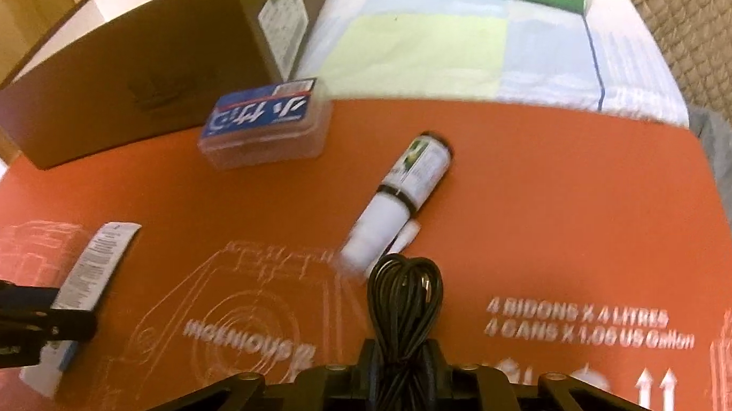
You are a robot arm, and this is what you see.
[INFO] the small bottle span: 8.7 cm
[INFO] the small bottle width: 2.1 cm
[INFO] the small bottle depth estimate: 19.7 cm
